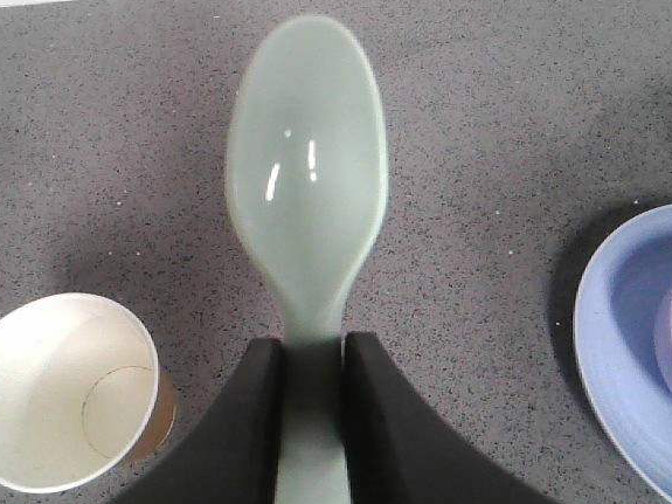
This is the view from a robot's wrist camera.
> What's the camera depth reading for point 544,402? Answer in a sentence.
It's about 40.3 centimetres away.
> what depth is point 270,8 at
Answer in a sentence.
I'd say 51.7 centimetres.
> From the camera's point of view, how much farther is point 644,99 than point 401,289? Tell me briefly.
7.3 centimetres farther.
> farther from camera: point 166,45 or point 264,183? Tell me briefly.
Farther: point 166,45
